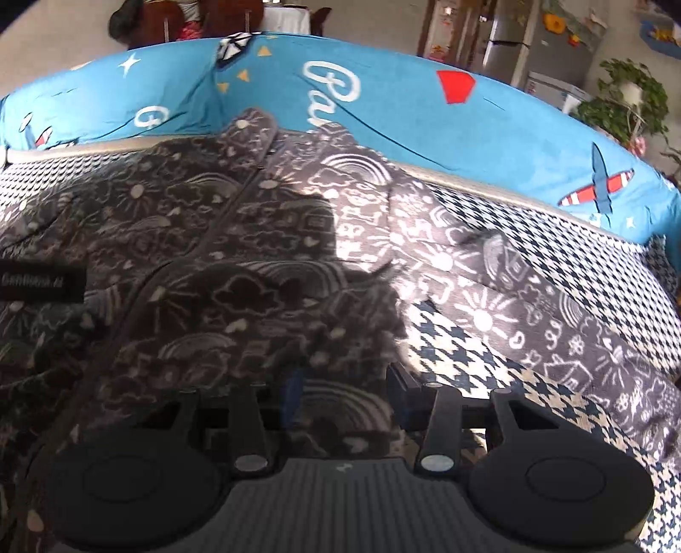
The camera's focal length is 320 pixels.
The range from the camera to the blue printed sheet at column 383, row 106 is 380mm.
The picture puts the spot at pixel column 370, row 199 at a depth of 308mm.
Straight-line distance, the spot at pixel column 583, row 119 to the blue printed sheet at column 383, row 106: 1495mm.
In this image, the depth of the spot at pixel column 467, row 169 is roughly 413mm.
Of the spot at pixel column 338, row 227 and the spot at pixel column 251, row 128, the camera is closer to the spot at pixel column 338, row 227.
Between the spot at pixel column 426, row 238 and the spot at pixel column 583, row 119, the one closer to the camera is the spot at pixel column 426, row 238.
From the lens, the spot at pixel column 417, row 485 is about 50mm away.
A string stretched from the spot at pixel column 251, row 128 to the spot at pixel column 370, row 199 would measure 168mm.
